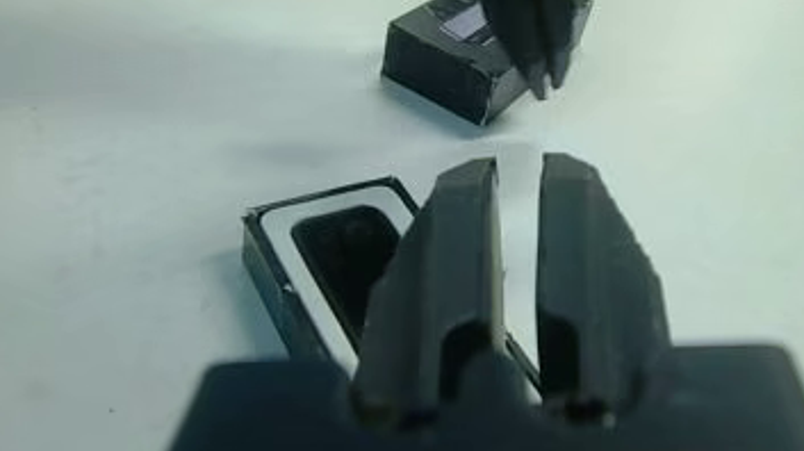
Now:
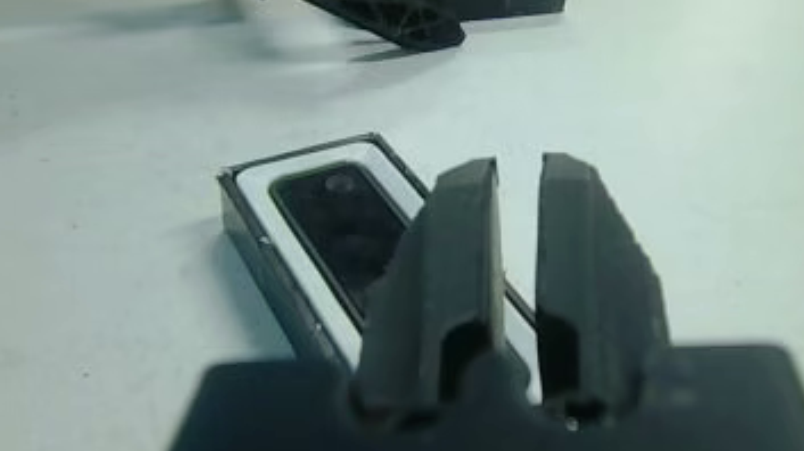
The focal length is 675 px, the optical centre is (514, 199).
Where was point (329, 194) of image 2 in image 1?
[348, 240]
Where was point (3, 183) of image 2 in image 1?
[26, 201]
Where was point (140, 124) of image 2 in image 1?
[159, 143]
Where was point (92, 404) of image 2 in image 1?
[115, 438]
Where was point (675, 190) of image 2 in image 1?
[670, 240]
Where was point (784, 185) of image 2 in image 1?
[772, 241]
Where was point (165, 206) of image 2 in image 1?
[184, 233]
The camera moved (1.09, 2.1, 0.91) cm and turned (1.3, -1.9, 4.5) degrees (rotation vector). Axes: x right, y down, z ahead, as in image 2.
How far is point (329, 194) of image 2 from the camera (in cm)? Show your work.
Same point in image 1: (348, 240)
Lens distortion: small
Without the rotation = (348, 240) rotated by (-1.3, 1.9, -4.5) degrees = (376, 267)
Disparity in y = 267 - 194 = 73 px
Pixels from centre = 267 - 199 = 68 px
Depth = (focal length × move down - pixels from centre × move ahead) / disparity = (675 × 2.1 - 68 × 0.91) / 73 = (1417.5 - 61.88) / 73 = 1355.62 / 73 = 18.6 cm
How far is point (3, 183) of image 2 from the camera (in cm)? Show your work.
Same point in image 1: (26, 201)
Lens distortion: small
Without the rotation = (26, 201) rotated by (-1.3, 1.9, -4.5) degrees = (61, 253)
Disparity in y = 253 - 183 = 70 px
Pixels from centre = 253 - 199 = 54 px
Depth = (focal length × move down - pixels from centre × move ahead) / disparity = (675 × 2.1 - 54 × 0.91) / 70 = (1417.5 - 49.14) / 70 = 1368.36 / 70 = 19.5 cm
